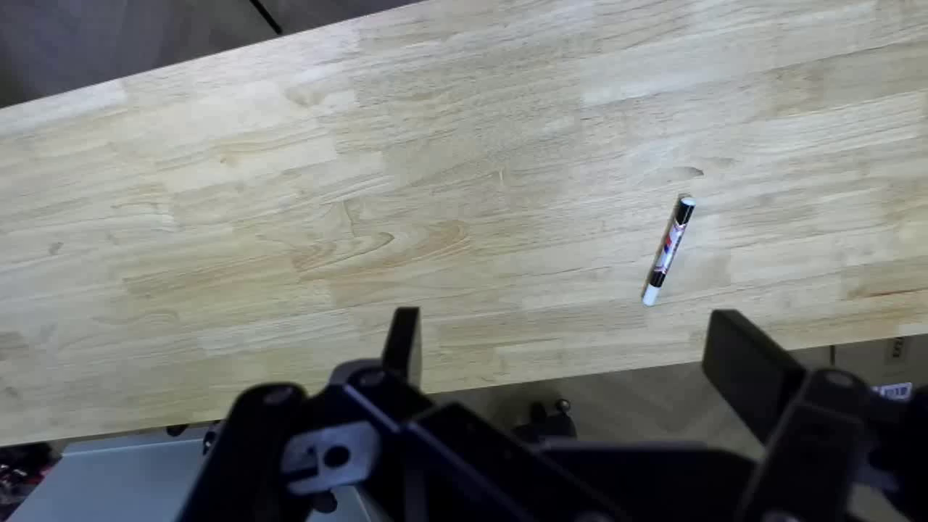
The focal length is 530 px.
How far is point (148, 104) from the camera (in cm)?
61.5
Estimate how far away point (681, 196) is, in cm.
61.8
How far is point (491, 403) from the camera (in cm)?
183.8
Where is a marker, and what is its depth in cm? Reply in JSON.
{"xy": [668, 249], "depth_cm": 63.9}
